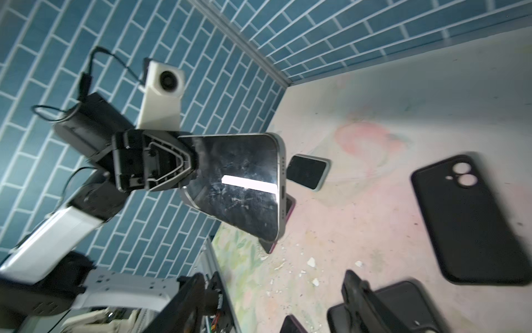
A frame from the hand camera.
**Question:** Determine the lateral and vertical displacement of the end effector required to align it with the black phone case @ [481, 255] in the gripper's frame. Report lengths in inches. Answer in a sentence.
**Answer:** The in-plane displacement from the gripper axis to the black phone case @ [481, 255] amounts to 9.7 inches to the right and 3.5 inches down.

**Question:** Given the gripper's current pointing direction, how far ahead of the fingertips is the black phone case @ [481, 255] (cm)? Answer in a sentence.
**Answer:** The fingertips would draw even with the black phone case @ [481, 255] after a forward move of 9.0 centimeters.

